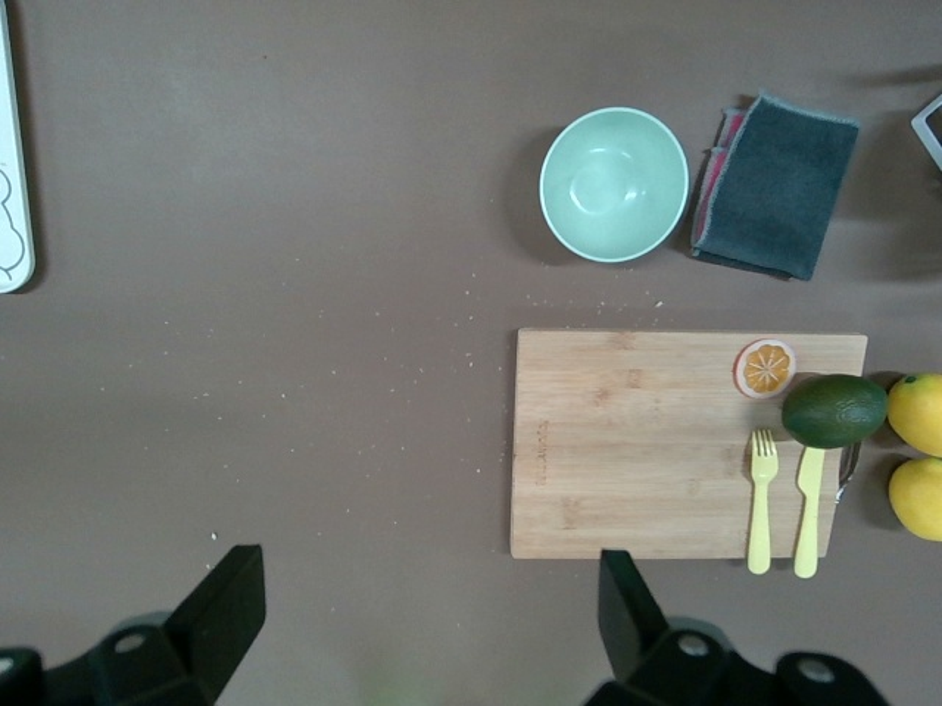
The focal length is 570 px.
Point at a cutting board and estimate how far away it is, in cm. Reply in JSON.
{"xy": [633, 419], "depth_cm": 54.3}
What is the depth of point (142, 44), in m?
0.47
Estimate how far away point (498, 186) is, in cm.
50.5
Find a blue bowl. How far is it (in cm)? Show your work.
Pixel: (613, 177)
Edges: (614, 108), (614, 261)
Span in pixels = 261 - 108 = 153 px
True span ≈ 12.1 cm
Distance = focal length · true span / span in pixels = 570 · 12.1 / 153 = 45.1 cm
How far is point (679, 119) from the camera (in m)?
0.49
